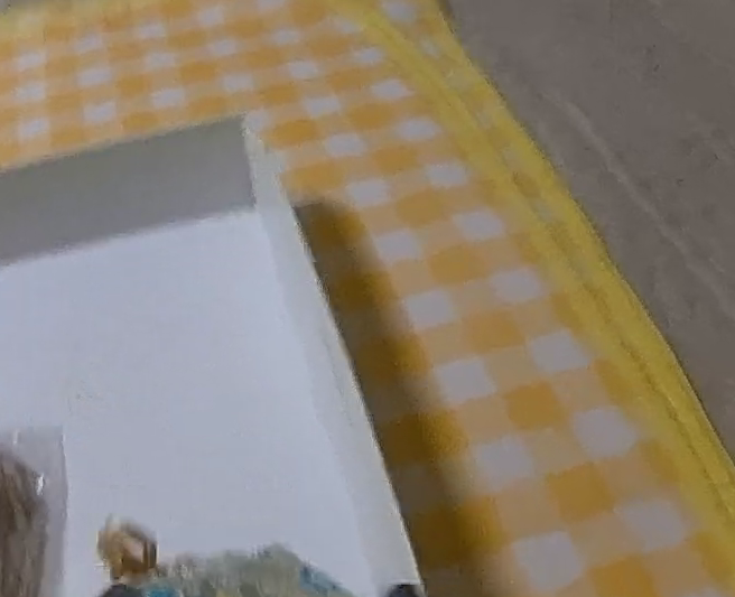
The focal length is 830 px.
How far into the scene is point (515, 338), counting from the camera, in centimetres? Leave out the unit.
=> 33.1
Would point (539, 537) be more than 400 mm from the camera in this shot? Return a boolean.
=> False
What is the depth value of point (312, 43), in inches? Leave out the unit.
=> 19.3
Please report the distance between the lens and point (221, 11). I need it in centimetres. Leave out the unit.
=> 51.7
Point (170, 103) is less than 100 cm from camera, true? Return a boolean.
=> True
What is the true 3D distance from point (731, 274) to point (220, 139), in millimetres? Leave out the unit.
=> 237
